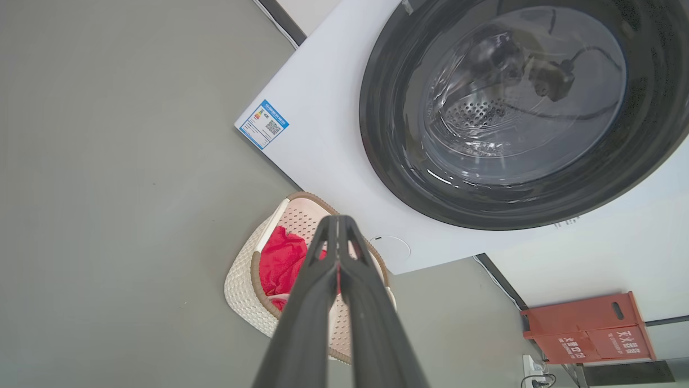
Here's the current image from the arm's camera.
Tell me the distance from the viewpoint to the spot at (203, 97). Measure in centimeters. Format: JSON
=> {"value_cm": 60.3}
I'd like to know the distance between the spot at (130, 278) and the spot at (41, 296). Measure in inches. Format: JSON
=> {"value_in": 3.9}
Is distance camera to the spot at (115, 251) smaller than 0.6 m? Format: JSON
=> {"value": true}
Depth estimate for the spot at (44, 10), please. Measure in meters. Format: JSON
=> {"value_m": 0.429}
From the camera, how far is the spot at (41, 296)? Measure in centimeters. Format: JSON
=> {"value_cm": 32.0}
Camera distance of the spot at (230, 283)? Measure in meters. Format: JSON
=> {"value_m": 0.453}
